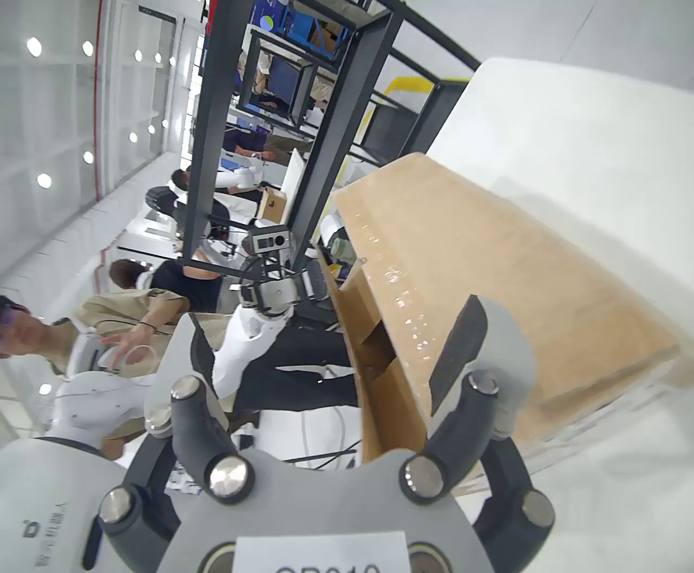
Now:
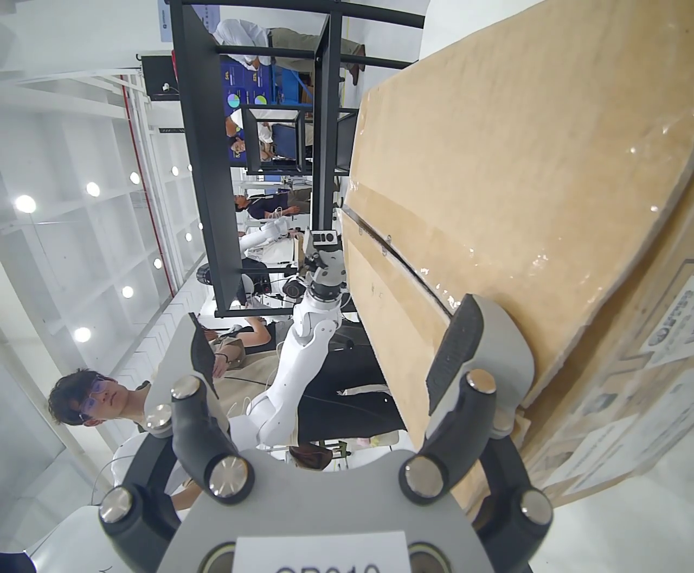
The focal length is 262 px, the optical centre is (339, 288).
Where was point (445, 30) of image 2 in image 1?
[492, 91]
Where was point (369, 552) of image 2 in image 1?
on the gripper
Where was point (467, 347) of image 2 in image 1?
on the gripper
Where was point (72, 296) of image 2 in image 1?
out of view
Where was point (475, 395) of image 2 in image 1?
on the gripper
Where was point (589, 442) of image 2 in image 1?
hidden
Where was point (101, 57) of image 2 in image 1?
out of view
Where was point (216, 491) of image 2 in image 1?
on the gripper
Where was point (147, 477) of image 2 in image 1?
on the gripper
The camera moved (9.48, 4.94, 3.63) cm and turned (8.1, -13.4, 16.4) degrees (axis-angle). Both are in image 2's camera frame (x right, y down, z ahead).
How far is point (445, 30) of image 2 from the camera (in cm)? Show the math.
Match in image 1: (492, 91)
Lens distortion: too large to triangulate
Estimated depth ≈ 38.4 cm
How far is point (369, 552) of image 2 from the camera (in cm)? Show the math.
Match in image 1: it moves with the camera, so can't triangulate
Estimated depth ≈ 4.7 cm
